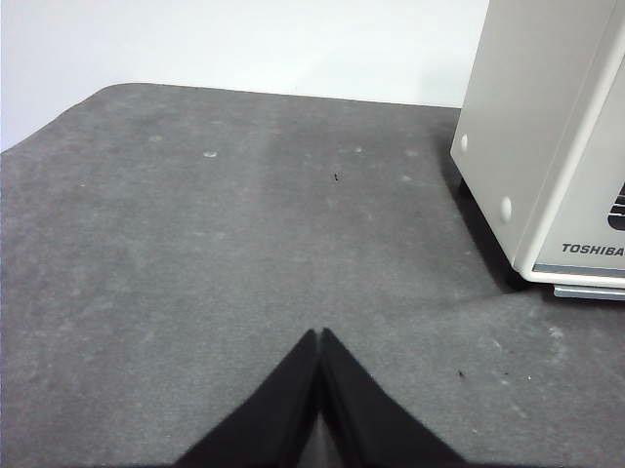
> distance from camera to the point at (229, 181), in cm?
44.8 cm
> Report the depth value at the point at (128, 97). Measure in cm.
64.1 cm
> Quick one: how much further out is the point at (445, 155) than the point at (549, 37), in cm?
26.8 cm
> The point at (158, 413) — depth, in cm?
22.9 cm
> What is the distance between the camera and the point at (404, 428), in cm?
7.3 cm
> Determine whether the point at (503, 292) is positioned at a distance of less than 15 cm from the camera.
No
> Any idea how far the point at (445, 155) is from the point at (503, 292), in cm?
25.5 cm
